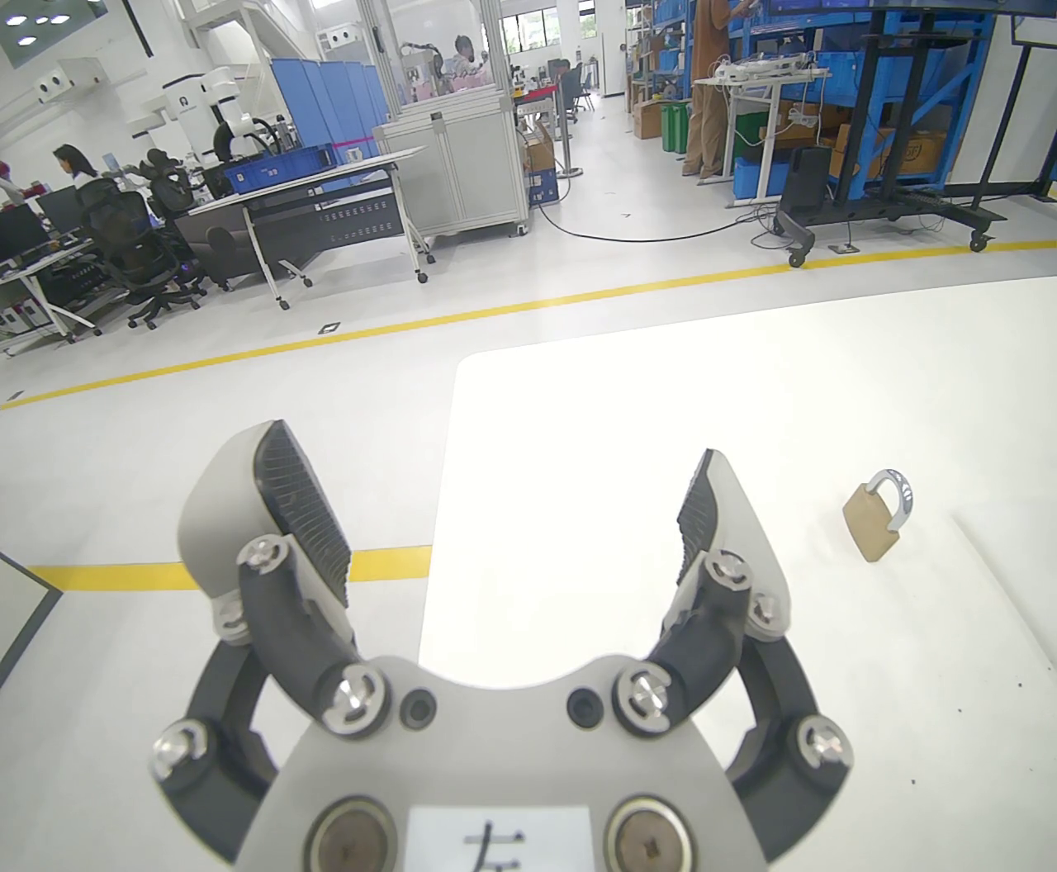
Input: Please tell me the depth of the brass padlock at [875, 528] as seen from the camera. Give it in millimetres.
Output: 254 millimetres
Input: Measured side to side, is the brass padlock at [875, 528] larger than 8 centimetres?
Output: nope
